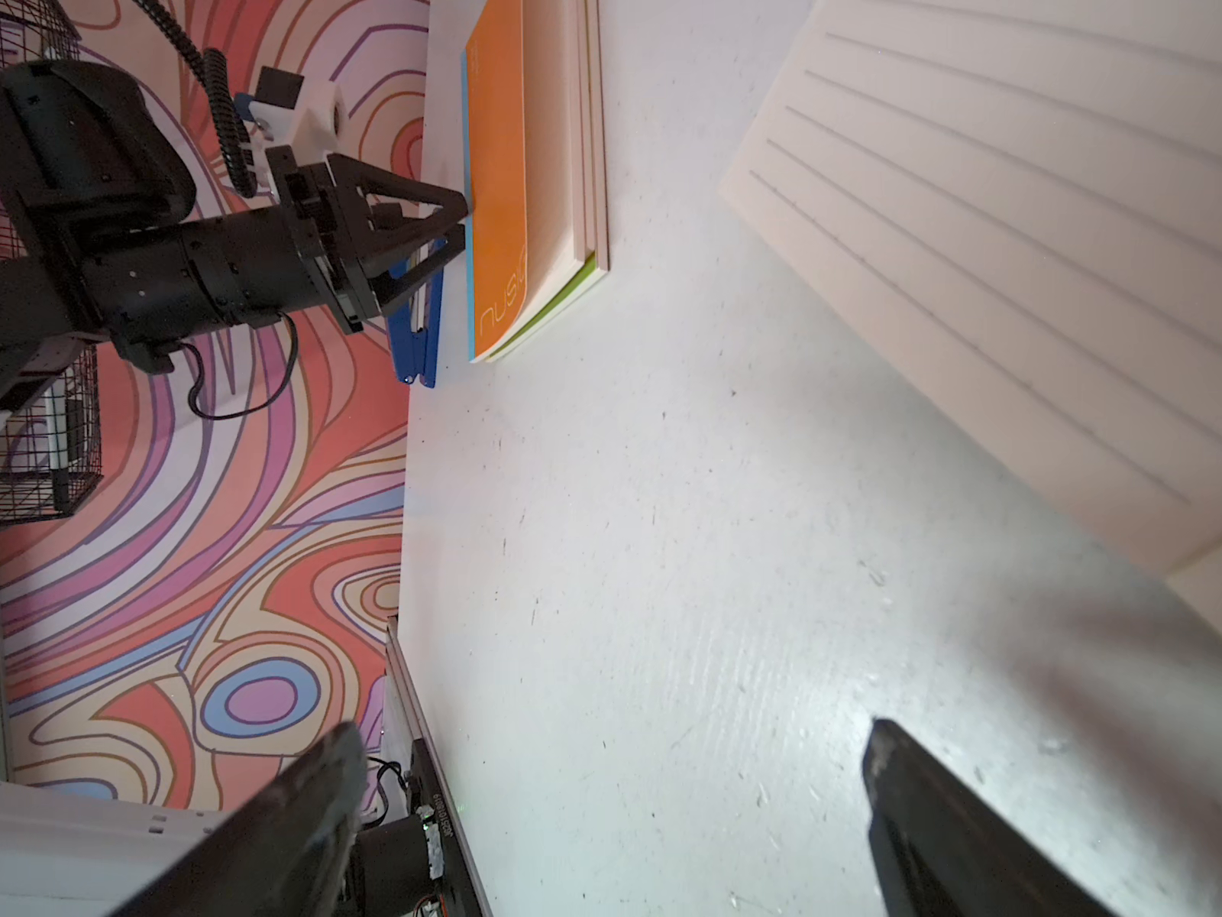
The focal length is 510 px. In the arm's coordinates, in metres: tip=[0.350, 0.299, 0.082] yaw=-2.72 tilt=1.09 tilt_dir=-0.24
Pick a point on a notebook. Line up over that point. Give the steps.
Notebook: pixel (499, 199)
Going straight down, the gripper lands at: (848, 687)
Gap right in the picture ≈ -0.203 m
Gap up in the picture ≈ 0.220 m
Picture right, in the arm's axes = (cos(yaw), sin(yaw)) = (cos(-2.72), sin(-2.72)) = (-0.912, -0.409)
Picture up, in the arm's axes = (-sin(yaw), cos(yaw)) = (0.409, -0.912)
Move = gap right * picture right + gap up * picture up = -0.203 * (-0.912, -0.409) + 0.220 * (0.409, -0.912) = (0.275, -0.118) m
Goal = tip + move = (0.350, 0.299) + (0.275, -0.118) = (0.625, 0.181) m
Length of the move = sqrt(0.275^2 + (-0.118)^2) = 0.299 m
Lined up already (within 0.02 m)? 0.299 >= 0.02, so no
